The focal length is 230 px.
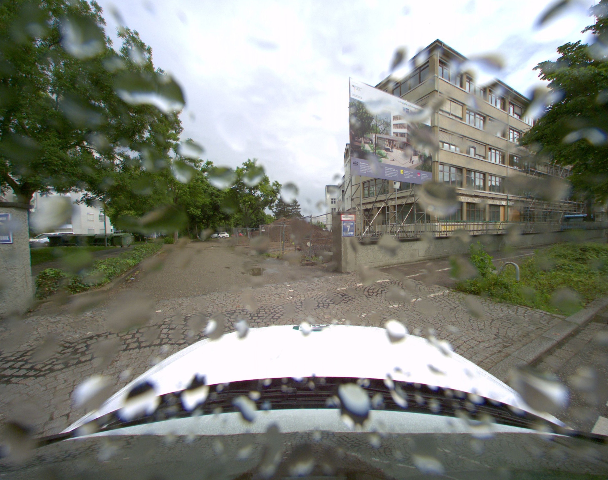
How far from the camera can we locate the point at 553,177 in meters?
42.9

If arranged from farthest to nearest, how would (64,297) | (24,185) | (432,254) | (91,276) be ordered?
1. (24,185)
2. (432,254)
3. (91,276)
4. (64,297)

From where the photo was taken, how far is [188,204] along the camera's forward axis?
3111 centimetres

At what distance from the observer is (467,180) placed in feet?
100

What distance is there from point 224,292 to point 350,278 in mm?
3353

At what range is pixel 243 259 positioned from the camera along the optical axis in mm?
11667

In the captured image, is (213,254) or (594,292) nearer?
(594,292)

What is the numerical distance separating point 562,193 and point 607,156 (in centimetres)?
1732

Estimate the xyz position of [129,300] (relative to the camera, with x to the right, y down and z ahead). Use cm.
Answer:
(-375, 128, 477)

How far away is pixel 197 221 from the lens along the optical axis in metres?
40.3

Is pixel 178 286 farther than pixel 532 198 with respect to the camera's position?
No

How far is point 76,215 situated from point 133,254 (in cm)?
5162

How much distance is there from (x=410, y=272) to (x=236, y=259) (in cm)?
834

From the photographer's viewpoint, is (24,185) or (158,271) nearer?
(158,271)

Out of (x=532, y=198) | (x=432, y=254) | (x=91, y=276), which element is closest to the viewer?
(x=91, y=276)

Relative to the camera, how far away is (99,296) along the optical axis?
4.90m

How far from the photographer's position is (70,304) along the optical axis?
4477 millimetres

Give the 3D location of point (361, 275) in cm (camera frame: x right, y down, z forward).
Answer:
(163, 112, 697)

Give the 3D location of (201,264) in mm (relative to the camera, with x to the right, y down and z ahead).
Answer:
(-4634, 1127, 9837)

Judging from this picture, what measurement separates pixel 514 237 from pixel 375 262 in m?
11.6

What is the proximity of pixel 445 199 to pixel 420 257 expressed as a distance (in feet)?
66.9

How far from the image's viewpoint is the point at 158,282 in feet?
20.4

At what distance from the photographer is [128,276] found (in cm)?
681
